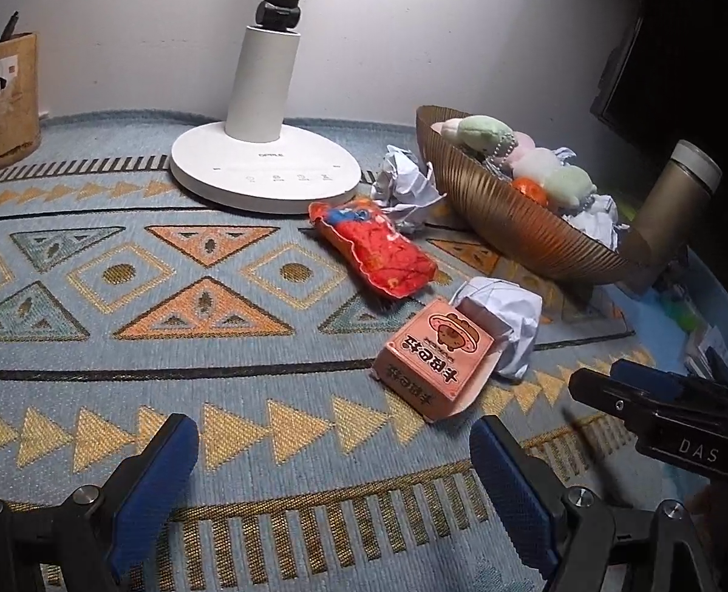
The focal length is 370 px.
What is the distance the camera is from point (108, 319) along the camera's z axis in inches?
5.75

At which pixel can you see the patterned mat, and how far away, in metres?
(92, 299), 0.150 metres

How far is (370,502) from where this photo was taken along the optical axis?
128 mm

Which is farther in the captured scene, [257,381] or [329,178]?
[329,178]

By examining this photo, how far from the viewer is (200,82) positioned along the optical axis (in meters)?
0.302

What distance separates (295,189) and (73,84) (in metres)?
0.278

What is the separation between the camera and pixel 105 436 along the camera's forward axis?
109mm

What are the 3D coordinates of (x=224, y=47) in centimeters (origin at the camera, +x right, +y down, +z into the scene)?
(-12.8, -24.5, 28.5)

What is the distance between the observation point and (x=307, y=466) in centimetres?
13.2

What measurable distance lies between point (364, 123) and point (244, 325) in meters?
0.311

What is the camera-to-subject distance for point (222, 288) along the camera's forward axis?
0.185 meters

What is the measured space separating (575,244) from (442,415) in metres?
0.155

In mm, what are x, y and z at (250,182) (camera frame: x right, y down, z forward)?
(-77, -79, 240)

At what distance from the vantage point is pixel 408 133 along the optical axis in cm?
41.6

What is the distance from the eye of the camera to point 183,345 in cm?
15.2

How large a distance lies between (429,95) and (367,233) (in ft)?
0.887

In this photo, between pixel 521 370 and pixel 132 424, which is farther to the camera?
pixel 521 370

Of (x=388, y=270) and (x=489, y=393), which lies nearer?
(x=489, y=393)
